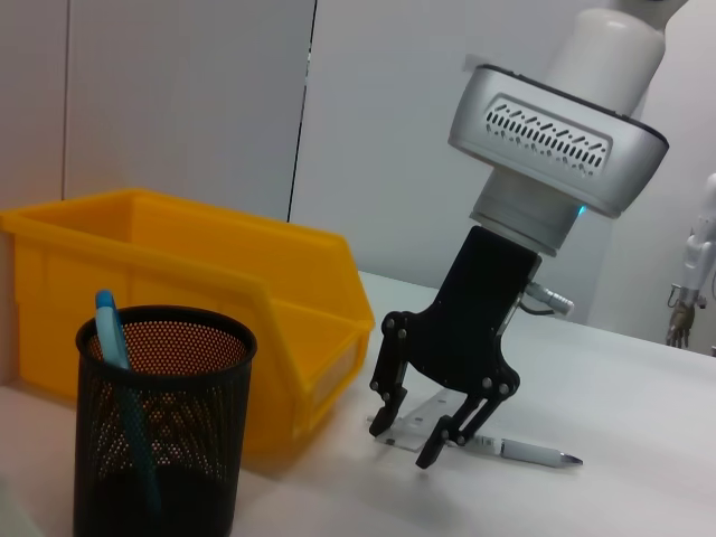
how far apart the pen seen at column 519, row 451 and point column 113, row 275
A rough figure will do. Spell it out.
Two hundred ninety millimetres

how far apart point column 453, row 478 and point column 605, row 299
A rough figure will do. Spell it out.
Two thousand one hundred thirty-seven millimetres

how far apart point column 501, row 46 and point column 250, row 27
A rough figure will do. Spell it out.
Three hundred millimetres

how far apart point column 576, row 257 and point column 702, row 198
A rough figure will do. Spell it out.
One thousand five hundred seventy-eight millimetres

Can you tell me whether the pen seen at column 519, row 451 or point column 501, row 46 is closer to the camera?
The pen seen at column 519, row 451

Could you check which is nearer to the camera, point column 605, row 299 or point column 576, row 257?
Point column 576, row 257

